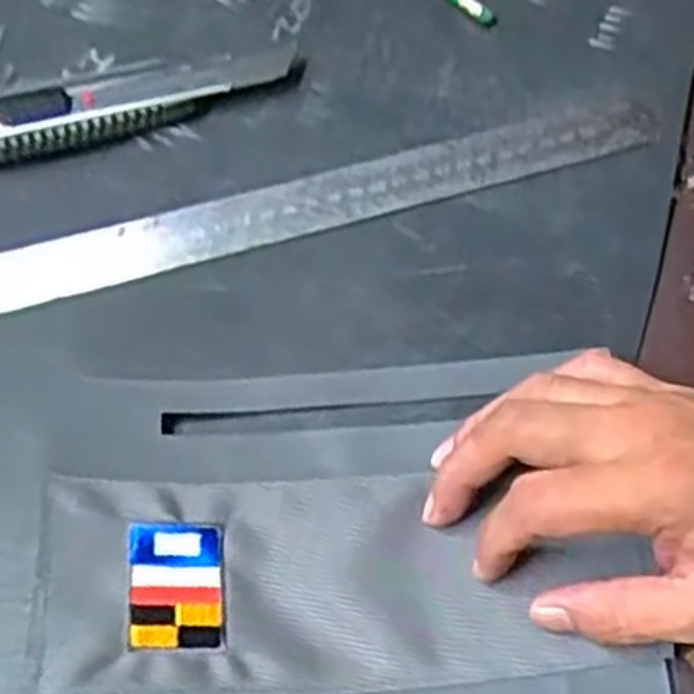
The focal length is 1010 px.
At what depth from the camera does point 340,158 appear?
0.469 metres

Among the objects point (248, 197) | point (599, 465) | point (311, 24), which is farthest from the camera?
point (311, 24)

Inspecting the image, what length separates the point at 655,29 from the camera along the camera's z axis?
49.4cm

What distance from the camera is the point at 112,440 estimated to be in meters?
0.393

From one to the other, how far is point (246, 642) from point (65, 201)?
0.221m

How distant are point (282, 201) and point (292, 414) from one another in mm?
104

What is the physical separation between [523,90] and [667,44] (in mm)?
79

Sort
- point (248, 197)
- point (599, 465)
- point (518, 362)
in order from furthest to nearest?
point (248, 197) → point (518, 362) → point (599, 465)

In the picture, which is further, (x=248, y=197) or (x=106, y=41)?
(x=106, y=41)

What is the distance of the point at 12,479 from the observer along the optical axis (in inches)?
15.72

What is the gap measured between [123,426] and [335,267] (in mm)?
112

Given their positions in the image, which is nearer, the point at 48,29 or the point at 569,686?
the point at 569,686

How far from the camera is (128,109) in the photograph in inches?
18.81

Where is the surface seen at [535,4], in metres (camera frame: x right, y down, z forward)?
(0.094, -0.168, 0.510)

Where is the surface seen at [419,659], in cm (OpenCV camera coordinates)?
(2.6, 11.3, 35.6)

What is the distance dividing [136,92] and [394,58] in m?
0.117

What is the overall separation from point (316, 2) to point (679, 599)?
34.0 centimetres

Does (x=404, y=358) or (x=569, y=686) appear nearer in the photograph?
(x=569, y=686)

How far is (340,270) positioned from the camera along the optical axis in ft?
1.460

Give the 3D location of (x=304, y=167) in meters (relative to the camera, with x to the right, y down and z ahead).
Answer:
(-0.017, -0.079, 0.469)

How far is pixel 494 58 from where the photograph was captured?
488mm

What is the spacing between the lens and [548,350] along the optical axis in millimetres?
414

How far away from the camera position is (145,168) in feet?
1.562
